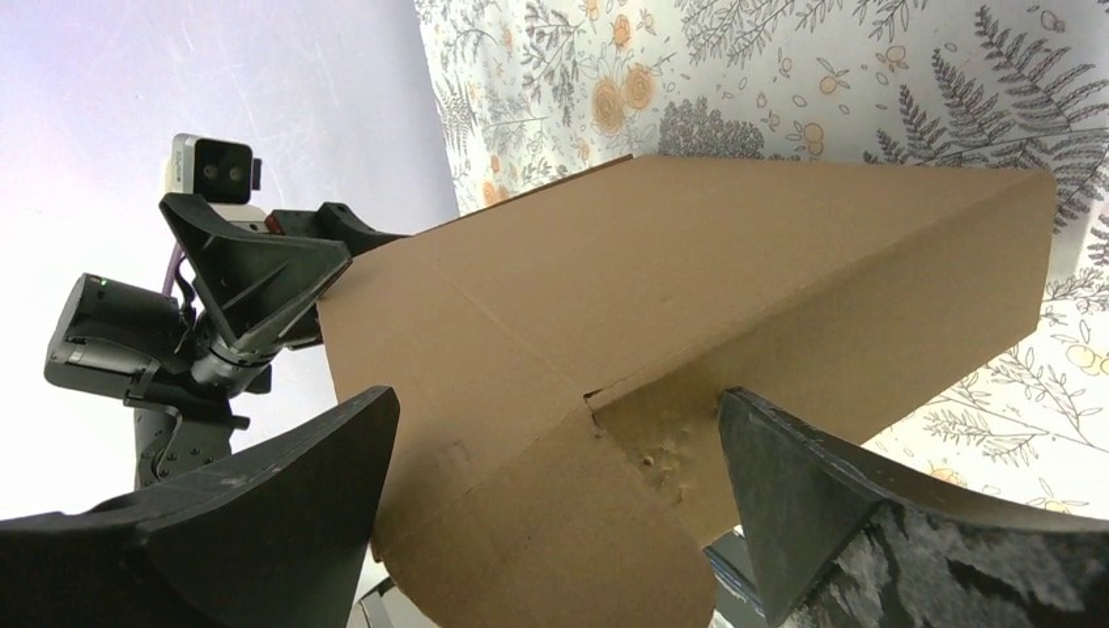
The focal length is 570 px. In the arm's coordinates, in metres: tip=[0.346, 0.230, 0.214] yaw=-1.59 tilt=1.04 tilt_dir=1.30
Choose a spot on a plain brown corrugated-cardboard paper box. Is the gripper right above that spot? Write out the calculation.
Plain brown corrugated-cardboard paper box: pixel (821, 284)
Spot straight below the gripper: (556, 390)
Gap right in the picture ≈ 0.018 m
Gap up in the picture ≈ 0.016 m
Picture right, in the arm's axes = (cos(yaw), sin(yaw)) = (cos(-1.59), sin(-1.59)) = (-0.019, -1.000)
Picture up, in the arm's axes = (-sin(yaw), cos(yaw)) = (1.000, -0.019)
Move = gap right × picture right + gap up × picture up = 0.018 × (-0.019, -1.000) + 0.016 × (1.000, -0.019) = (0.016, -0.018) m
Target = tip + move = (0.346, 0.230) + (0.016, -0.018) = (0.362, 0.212) m
Length of the move = √(0.016² + (-0.018)²) = 0.024 m
Lined up (within 0.02 m)? 0.024 ≥ 0.02, so no
